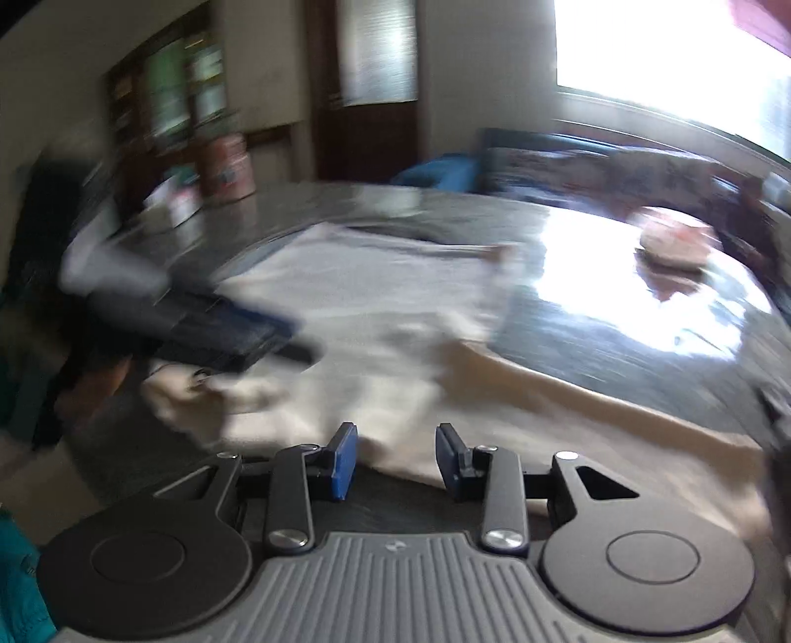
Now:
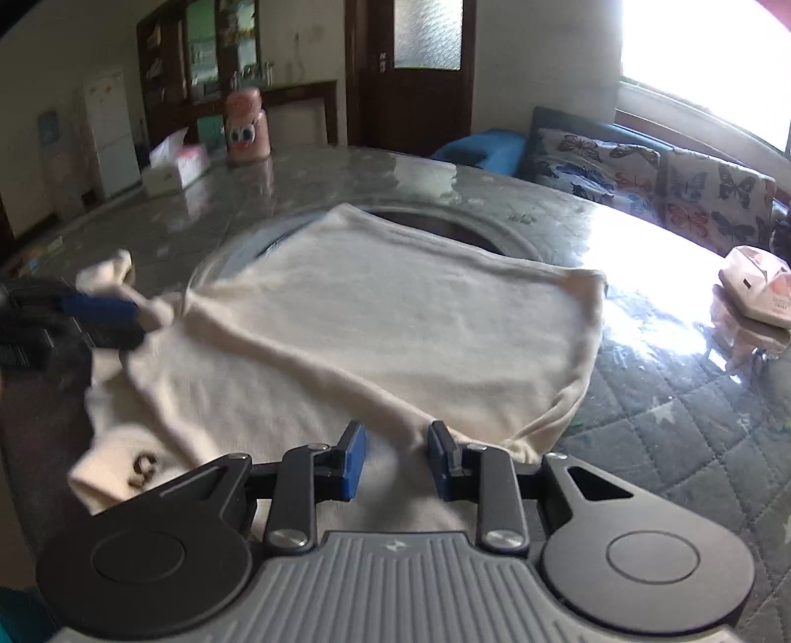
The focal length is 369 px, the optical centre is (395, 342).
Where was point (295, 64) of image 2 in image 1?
[260, 108]
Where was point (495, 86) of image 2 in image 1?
[445, 114]
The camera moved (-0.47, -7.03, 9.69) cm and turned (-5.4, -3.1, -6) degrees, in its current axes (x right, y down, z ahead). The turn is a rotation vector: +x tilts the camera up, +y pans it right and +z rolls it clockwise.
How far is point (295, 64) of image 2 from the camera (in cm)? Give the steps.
In image 1: (260, 108)
Lens distortion: too large to triangulate
Depth by eye ≈ 197.6 cm
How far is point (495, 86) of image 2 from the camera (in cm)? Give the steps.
In image 1: (445, 114)
Lens distortion: too large to triangulate
Depth by eye ≈ 155.4 cm
